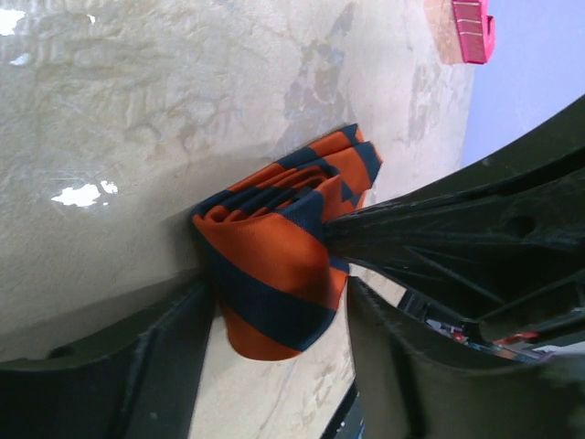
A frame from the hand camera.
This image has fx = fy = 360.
What's the camera depth reading for pixel (509, 375)? Round it. Approximately 4 centimeters.
Find which of pixel (37, 136) and pixel (138, 268) lies farther from the camera. That's pixel (138, 268).
How much distance lies between pixel (522, 342) and pixel (455, 49), point to point? Round it. Straight line: 44 centimeters.
